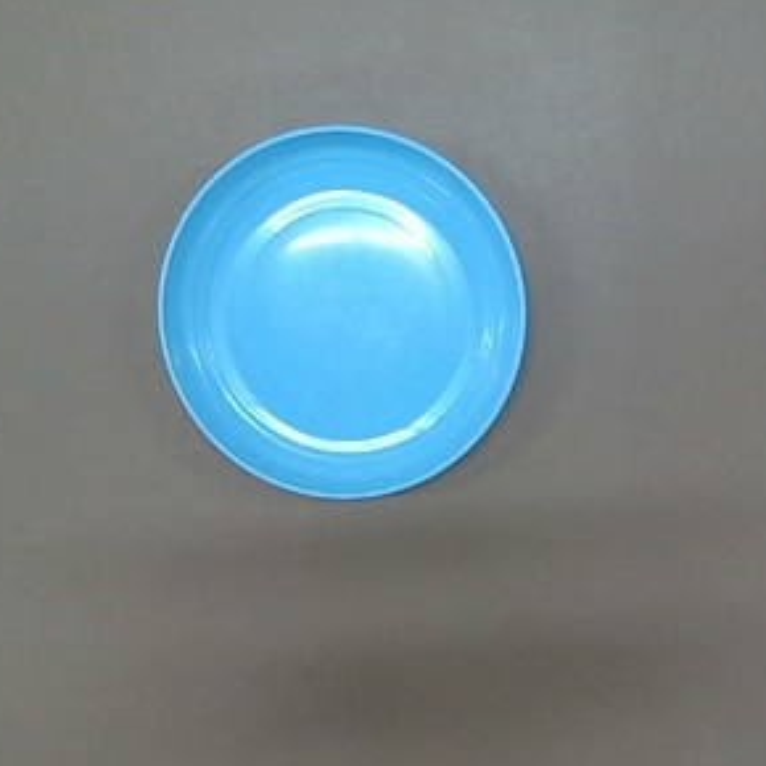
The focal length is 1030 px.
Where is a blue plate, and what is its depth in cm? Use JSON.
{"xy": [339, 273], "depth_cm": 56.2}
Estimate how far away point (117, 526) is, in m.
0.600
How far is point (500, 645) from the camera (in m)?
0.612
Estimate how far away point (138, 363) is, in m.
0.580
